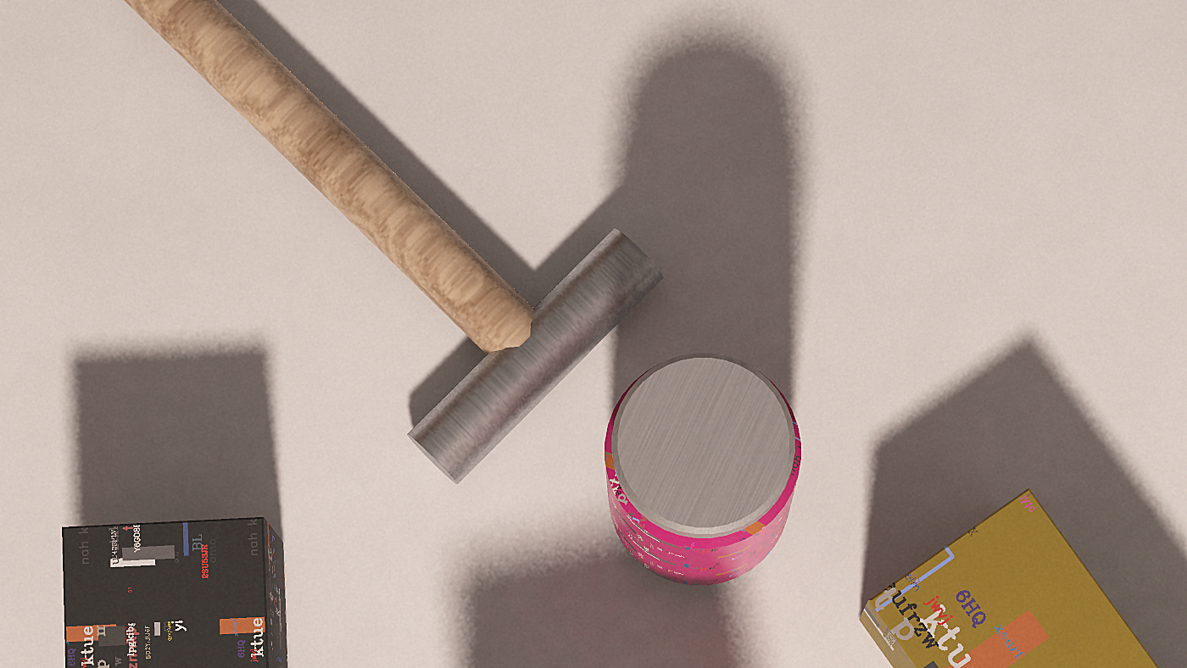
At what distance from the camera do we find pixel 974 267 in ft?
4.897

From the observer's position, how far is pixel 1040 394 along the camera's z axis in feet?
4.868

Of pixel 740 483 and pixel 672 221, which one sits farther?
pixel 672 221

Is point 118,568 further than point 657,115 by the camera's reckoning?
No

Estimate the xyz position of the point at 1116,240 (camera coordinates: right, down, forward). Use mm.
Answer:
(199, -36, 1494)

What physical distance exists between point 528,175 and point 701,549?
0.207 metres

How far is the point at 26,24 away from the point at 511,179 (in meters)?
0.197

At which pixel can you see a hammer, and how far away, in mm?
(418, 242), 1472 mm

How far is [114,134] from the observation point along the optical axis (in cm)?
150.7

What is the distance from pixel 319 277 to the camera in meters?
1.496

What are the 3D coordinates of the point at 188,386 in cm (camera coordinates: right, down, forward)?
(-15.4, 2.0, 148.9)

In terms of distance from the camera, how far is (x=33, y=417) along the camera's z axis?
148.8cm

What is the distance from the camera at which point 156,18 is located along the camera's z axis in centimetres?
149.3

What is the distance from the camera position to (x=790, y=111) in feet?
4.935

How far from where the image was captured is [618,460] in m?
1.340

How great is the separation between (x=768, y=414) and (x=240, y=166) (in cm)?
27.0

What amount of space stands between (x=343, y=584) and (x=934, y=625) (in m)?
0.229

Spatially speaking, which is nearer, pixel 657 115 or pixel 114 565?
pixel 114 565
